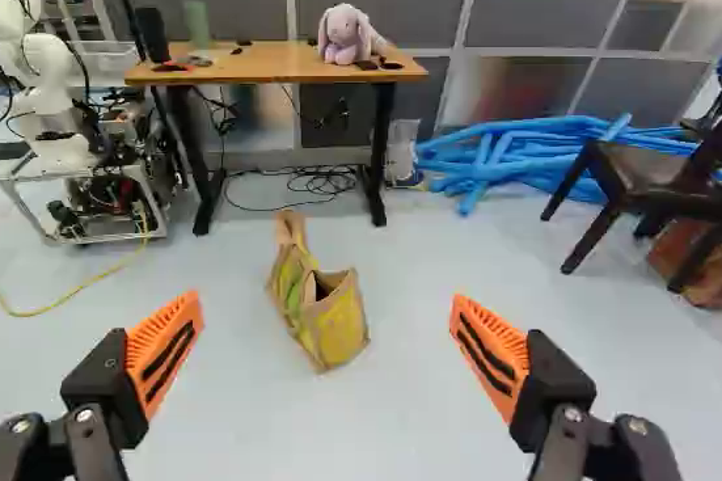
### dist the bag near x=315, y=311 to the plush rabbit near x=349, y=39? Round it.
97 centimeters

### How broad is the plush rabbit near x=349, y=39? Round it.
21 centimeters

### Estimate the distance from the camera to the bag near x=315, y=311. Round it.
86 centimeters

